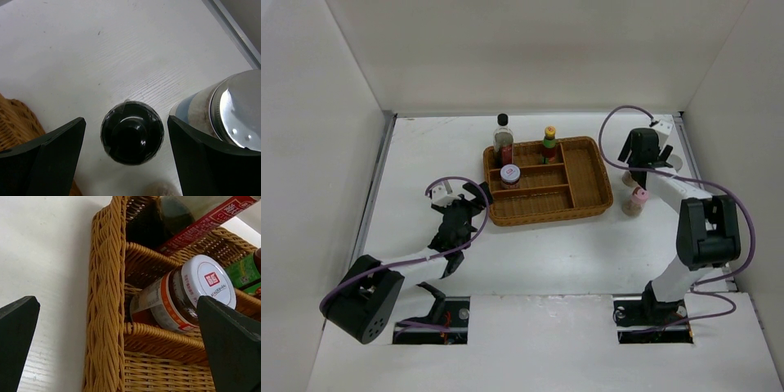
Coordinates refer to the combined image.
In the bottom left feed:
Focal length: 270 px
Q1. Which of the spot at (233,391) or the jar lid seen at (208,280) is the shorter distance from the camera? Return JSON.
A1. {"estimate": "spot at (233,391)"}

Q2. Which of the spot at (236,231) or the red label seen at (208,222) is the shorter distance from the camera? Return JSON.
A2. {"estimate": "red label seen at (208,222)"}

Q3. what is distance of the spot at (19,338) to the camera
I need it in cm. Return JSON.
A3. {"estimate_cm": 12.7}

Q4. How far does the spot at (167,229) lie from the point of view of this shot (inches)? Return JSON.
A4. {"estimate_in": 11.0}

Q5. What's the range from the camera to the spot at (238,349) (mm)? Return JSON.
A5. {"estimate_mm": 99}

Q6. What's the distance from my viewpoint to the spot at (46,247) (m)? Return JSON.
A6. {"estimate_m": 0.280}

